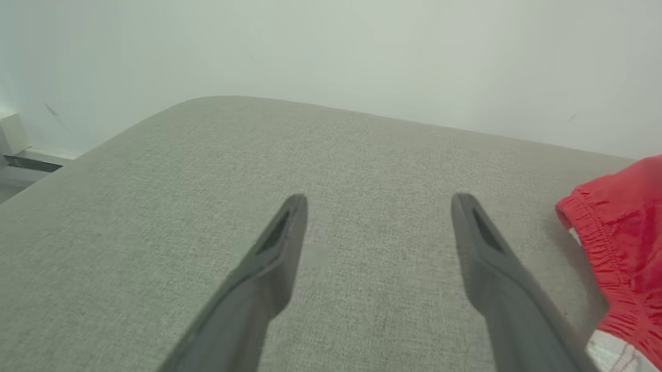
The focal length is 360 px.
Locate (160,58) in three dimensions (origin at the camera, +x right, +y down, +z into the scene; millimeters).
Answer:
(-316, -239, 699)

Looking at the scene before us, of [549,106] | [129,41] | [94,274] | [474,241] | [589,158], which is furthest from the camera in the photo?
[129,41]

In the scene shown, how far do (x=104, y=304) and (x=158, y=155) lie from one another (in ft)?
0.59

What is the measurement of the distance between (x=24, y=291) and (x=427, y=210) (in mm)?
279

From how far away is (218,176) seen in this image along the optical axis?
0.33 metres

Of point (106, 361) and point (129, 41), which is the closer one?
point (106, 361)

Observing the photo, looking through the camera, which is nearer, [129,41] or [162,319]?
[162,319]

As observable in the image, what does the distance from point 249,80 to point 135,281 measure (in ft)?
1.69

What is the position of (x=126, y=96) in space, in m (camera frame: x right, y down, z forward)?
(-0.406, -0.180, 0.755)

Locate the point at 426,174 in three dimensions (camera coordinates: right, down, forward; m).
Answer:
(0.092, -0.011, 0.337)

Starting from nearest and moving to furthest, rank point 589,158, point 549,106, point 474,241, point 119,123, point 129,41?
point 474,241 → point 589,158 → point 549,106 → point 129,41 → point 119,123

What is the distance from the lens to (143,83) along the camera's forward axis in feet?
2.40

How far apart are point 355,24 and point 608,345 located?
56.5 cm

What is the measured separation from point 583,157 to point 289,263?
46.2 cm

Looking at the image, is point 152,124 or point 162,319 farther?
point 152,124

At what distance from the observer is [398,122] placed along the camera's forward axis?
18.18 inches

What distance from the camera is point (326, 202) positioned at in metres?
0.30

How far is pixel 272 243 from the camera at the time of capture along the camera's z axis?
0.09 meters

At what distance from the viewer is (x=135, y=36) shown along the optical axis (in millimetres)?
688

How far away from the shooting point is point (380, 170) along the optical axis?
13.41 inches

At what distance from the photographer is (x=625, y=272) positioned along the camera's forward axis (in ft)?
0.70

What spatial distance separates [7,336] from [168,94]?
0.61 metres

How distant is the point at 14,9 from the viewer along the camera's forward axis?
714 mm
